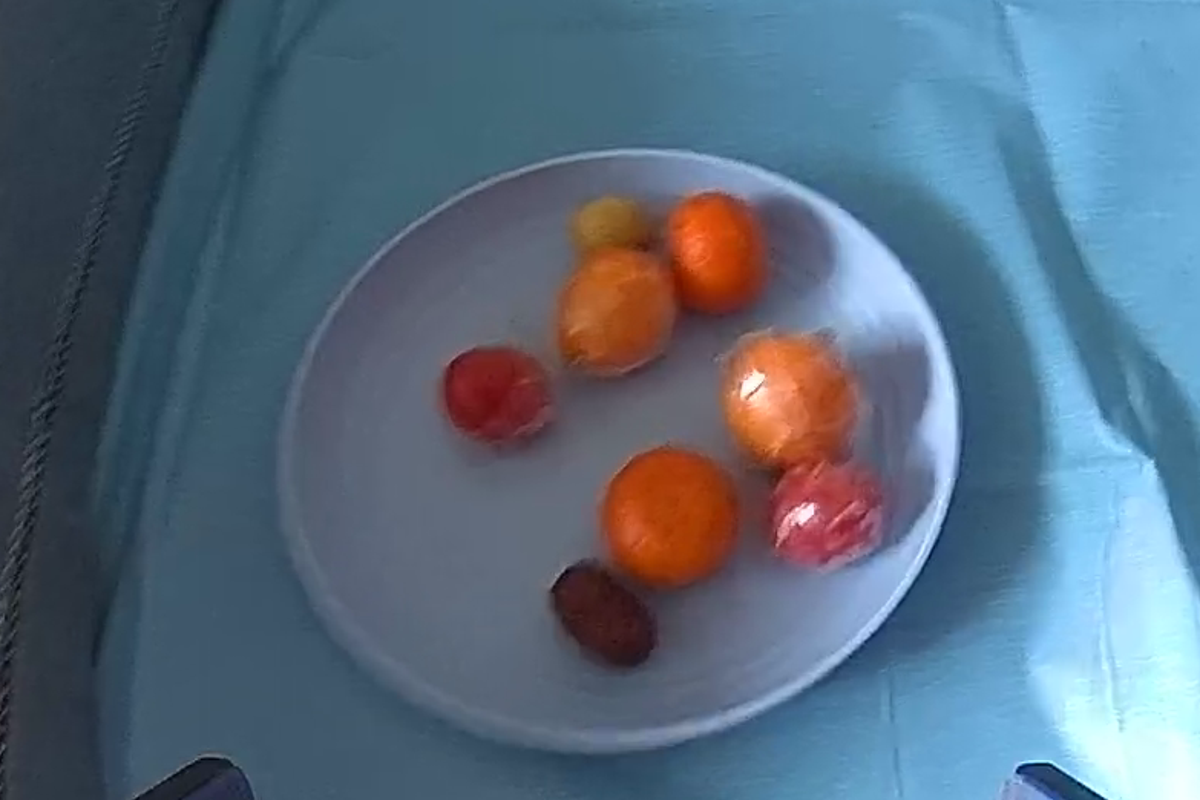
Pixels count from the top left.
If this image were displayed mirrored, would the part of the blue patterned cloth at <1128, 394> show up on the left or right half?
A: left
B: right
A: left
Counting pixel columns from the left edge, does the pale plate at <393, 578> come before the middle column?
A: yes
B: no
A: yes
